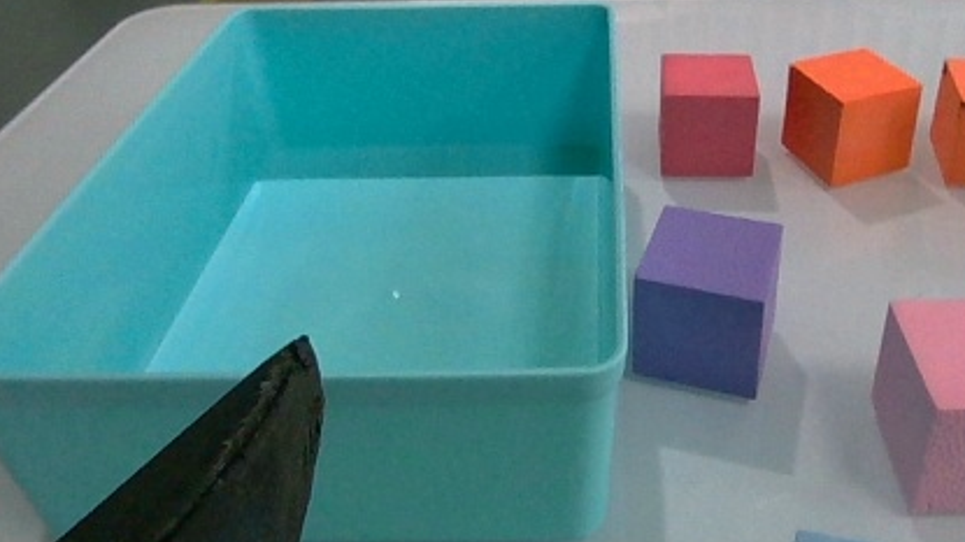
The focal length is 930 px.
Query: Is a finger opening of 0.03 m too small for the pink block at <712, 96>?
Result: Yep
Query: To get to the pink block at <712, 96>, does the turquoise bin at <387, 184> need to travel up or down in the frame?
Result: Up
Query: Is the orange block at <852, 103> too wide to fit in a gripper that opens to 0.2 m?
Result: Nope
Query: Keeping the turquoise bin at <387, 184> where it is, which way must the pink block at <712, 96> be moved to reach it, right or left?
Result: Left
Query: The orange block at <852, 103> is the destination. Which way should the turquoise bin at <387, 184> be pushed: left or right?
Result: Right
